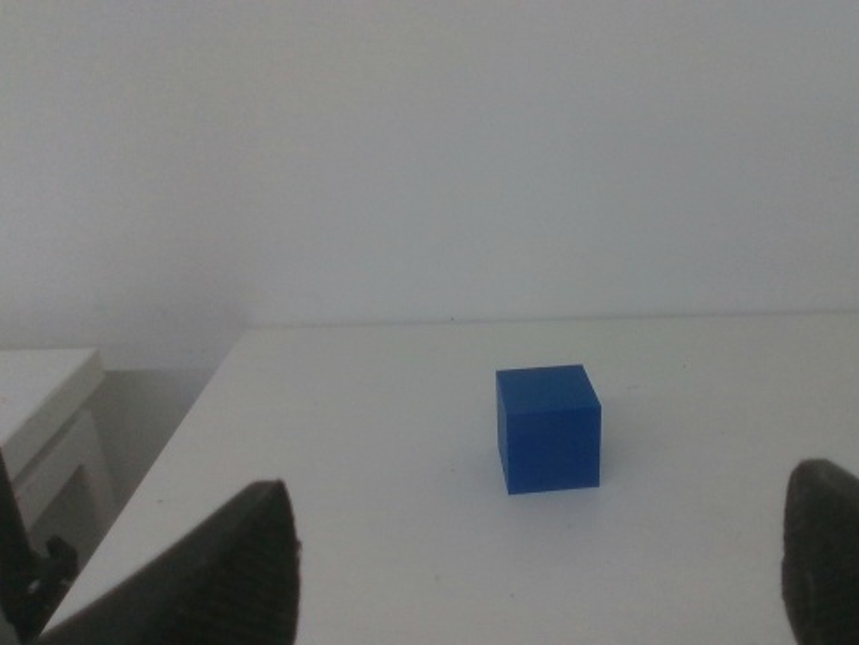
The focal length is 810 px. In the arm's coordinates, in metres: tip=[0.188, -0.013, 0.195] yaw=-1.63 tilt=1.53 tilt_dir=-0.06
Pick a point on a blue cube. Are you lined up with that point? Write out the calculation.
Blue cube: at (548, 429)
Going straight down, the gripper lands: below the image
Offset right in the image: about 0.012 m
Offset up in the image: about 0.284 m
Image right, in the arm's axes = (cos(yaw), sin(yaw)) = (cos(-1.63), sin(-1.63)) = (-0.059, -0.998)
Image up, in the arm's axes = (-sin(yaw), cos(yaw)) = (0.998, -0.059)
Move = offset right * image right + offset up * image up = 0.012 * (-0.059, -0.998) + 0.284 * (0.998, -0.059) = (0.283, -0.029) m
Goal = tip + move = (0.188, -0.013) + (0.283, -0.029) = (0.471, -0.042) m
Distance to move = sqrt(0.283^2 + (-0.029)^2) = 0.284 m
Lined up (within 0.02 m)? 0.284 >= 0.02, so no
